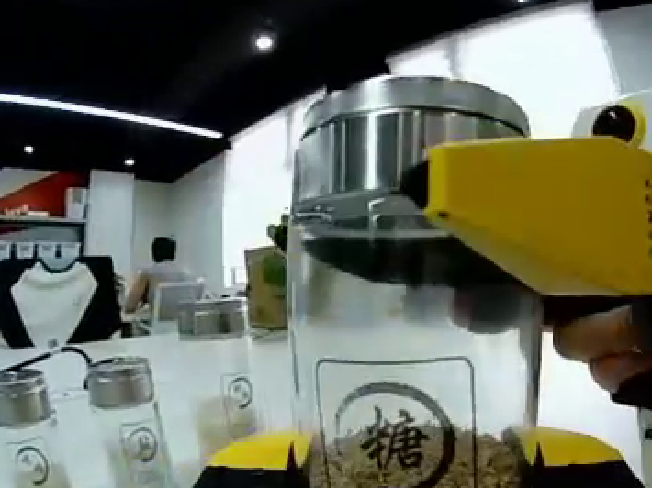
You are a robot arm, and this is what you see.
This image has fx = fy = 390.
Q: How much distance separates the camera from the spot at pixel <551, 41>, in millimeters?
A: 2011 mm
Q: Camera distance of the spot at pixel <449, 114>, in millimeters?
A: 64 mm
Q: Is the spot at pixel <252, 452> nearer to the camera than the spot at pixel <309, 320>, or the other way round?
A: The spot at pixel <309, 320>
